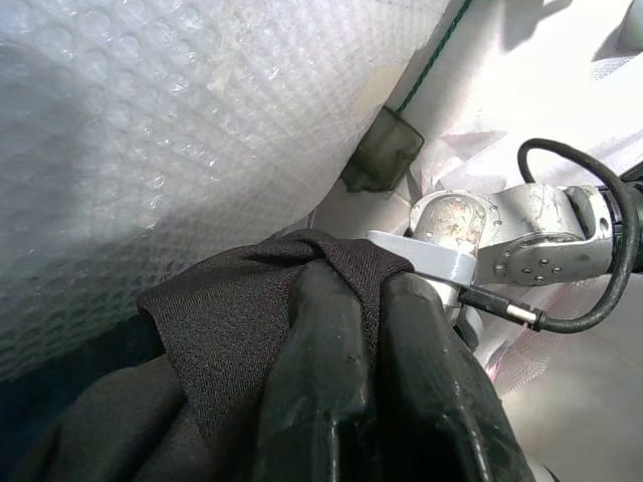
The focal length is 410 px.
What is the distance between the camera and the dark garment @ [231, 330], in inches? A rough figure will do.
I'd estimate 4 inches.

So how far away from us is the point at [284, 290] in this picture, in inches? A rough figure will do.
Maybe 4 inches.

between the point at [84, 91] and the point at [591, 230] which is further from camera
Looks like the point at [591, 230].

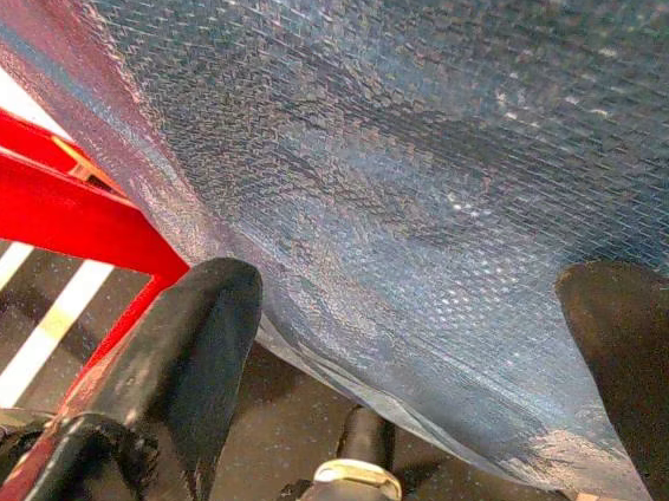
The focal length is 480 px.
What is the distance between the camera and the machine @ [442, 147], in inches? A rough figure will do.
I'd estimate 3 inches.

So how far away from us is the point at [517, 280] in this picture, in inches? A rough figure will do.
Maybe 4 inches.

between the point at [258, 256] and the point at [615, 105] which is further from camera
Looks like the point at [258, 256].

